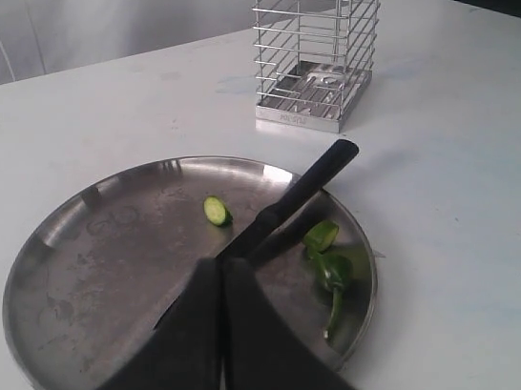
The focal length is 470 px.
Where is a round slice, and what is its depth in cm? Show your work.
Position in the image: (216, 212)
Endpoints: (204, 200), (228, 224)
Size in the image = √((228 − 204)² + (224 − 200)²) = 34 px
Real size ≈ 2.7 cm
Depth = focal length × real size / size in the image = 470 × 2.7 / 34 = 37.3 cm
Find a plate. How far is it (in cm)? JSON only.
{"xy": [104, 265], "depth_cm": 34.1}
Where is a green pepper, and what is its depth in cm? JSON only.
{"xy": [333, 267], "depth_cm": 31.2}
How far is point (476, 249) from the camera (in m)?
0.35
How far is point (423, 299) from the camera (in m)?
0.31
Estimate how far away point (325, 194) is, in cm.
38.0
